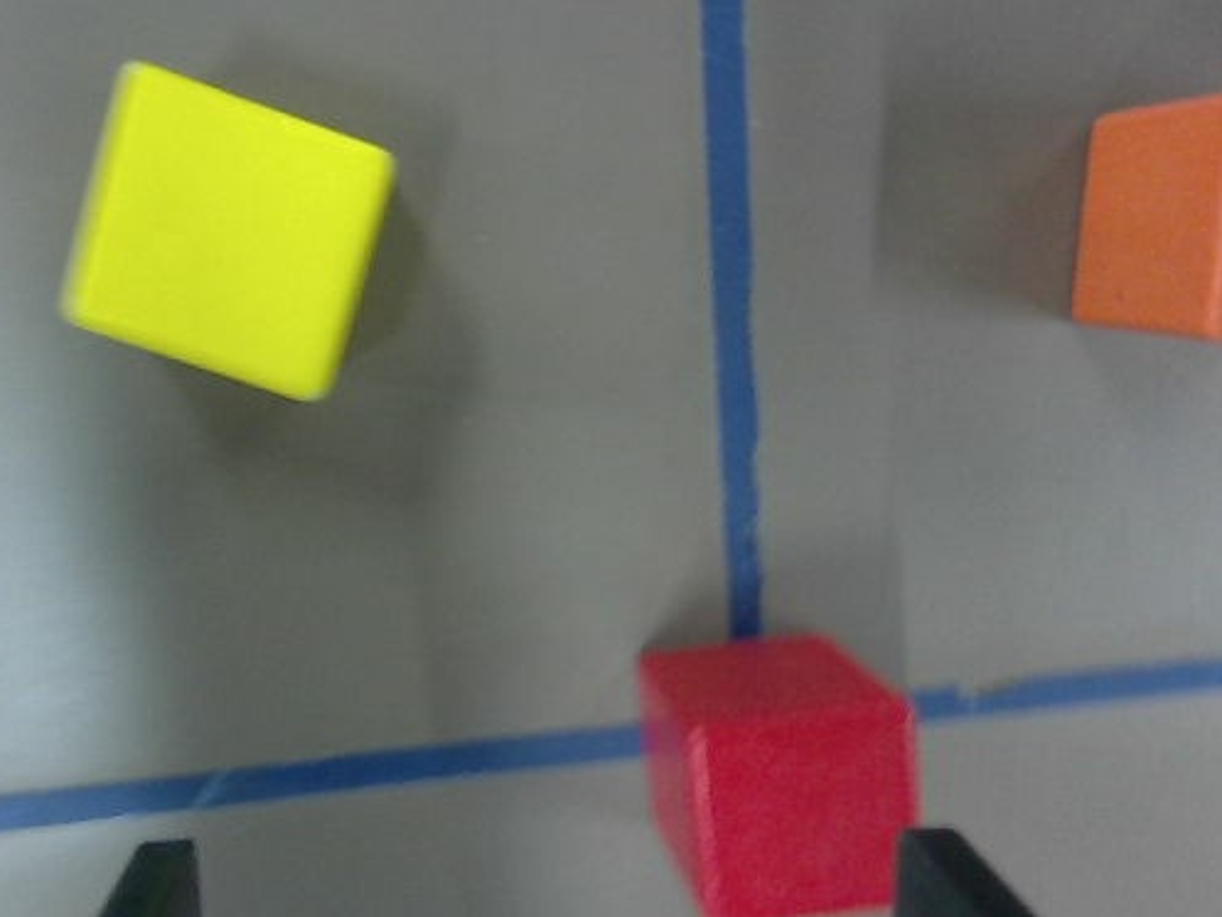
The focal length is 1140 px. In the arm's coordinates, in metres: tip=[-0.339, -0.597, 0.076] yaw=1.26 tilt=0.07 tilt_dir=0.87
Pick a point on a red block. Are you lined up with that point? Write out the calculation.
Red block: pixel (778, 743)
Going straight down, the gripper lands at: (480, 645)
Error right in the image ≈ 0.053 m
Error up in the image ≈ -0.007 m
Image right, in the arm's axes = (cos(yaw), sin(yaw)) = (cos(1.26), sin(1.26)) = (0.306, 0.952)
Image up, in the arm's axes = (-sin(yaw), cos(yaw)) = (-0.952, 0.306)
Move = error right * image right + error up * image up = 0.053 * (0.306, 0.952) + (-0.007) * (-0.952, 0.306) = (0.023, 0.048) m
New position = tip + move = (-0.339, -0.597) + (0.023, 0.048) = (-0.316, -0.549) m
Distance to move = sqrt(0.023^2 + 0.048^2) = 0.053 m
Lined up (within 0.02 m)? 0.053 >= 0.02, so no
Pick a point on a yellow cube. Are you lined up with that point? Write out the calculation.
Yellow cube: pixel (232, 215)
Going straight down, the gripper lands at: (480, 645)
Error right in the image ≈ -0.045 m
Error up in the image ≈ 0.093 m
Image right, in the arm's axes = (cos(yaw), sin(yaw)) = (cos(1.26), sin(1.26)) = (0.306, 0.952)
Image up, in the arm's axes = (-sin(yaw), cos(yaw)) = (-0.952, 0.306)
Move = error right * image right + error up * image up = -0.045 * (0.306, 0.952) + 0.093 * (-0.952, 0.306) = (-0.102, -0.014) m
New position = tip + move = (-0.339, -0.597) + (-0.102, -0.014) = (-0.441, -0.611) m
Distance to move = sqrt((-0.102)^2 + (-0.014)^2) = 0.103 m
Lined up (within 0.02 m)? 0.103 >= 0.02, so no
